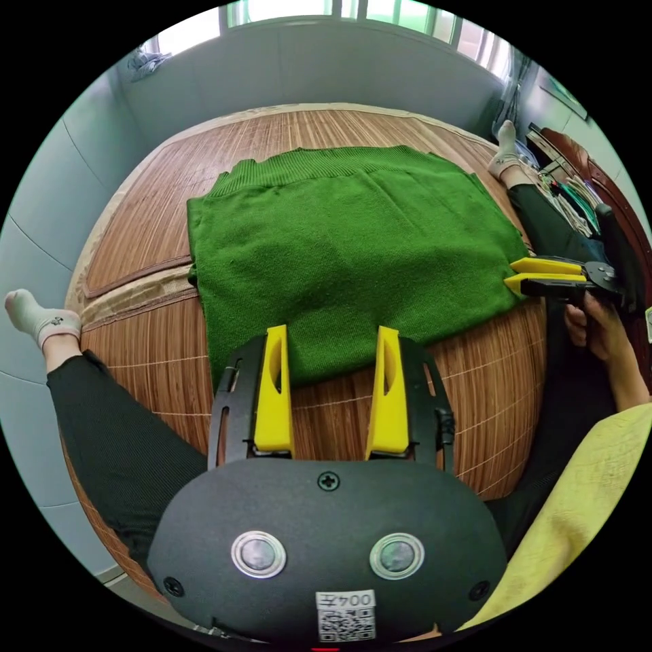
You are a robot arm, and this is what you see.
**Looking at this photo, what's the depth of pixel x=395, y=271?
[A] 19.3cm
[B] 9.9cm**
A

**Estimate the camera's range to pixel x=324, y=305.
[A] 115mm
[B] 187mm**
B

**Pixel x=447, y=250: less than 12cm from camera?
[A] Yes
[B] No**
B

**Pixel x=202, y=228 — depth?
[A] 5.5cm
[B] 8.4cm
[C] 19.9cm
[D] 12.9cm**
C

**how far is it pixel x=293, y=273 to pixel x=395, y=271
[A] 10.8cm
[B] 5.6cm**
A

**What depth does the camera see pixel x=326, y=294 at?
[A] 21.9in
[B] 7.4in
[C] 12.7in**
B

